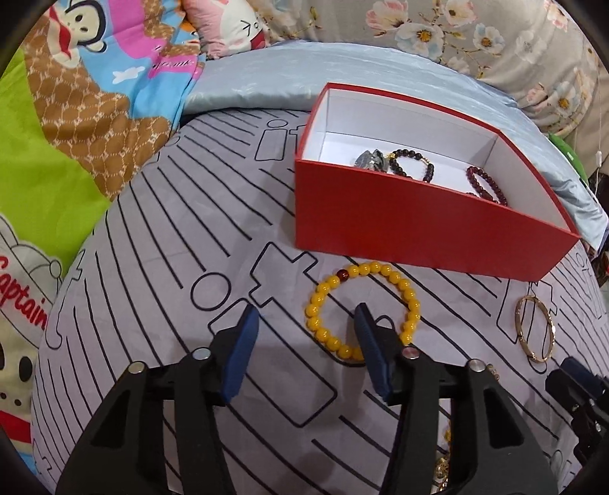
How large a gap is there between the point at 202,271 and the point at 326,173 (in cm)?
9.7

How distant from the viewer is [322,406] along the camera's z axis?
0.096 m

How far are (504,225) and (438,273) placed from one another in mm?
58

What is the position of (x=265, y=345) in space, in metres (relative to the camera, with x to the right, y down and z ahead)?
(-0.021, 0.051, 0.114)

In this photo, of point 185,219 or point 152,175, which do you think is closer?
point 185,219

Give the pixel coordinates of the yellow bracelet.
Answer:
(345,352)

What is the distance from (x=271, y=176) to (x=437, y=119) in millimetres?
203

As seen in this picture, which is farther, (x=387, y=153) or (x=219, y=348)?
(x=387, y=153)

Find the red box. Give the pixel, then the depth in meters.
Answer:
[418, 224], 0.115 meters

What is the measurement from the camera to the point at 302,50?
585 mm

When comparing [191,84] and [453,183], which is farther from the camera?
[191,84]

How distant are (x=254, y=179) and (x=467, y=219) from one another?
16.7cm

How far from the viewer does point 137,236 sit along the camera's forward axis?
6.01 inches

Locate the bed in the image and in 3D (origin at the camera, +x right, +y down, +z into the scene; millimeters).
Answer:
(182,236), at (-89, -8, 155)

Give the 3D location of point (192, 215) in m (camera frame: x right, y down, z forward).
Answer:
(-0.087, -0.025, 0.167)

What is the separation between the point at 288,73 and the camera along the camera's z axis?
0.333 meters

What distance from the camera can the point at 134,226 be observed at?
0.159 metres

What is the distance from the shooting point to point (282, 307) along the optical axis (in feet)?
0.417

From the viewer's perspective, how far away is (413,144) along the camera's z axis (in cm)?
24.3

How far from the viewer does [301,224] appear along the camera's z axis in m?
0.132
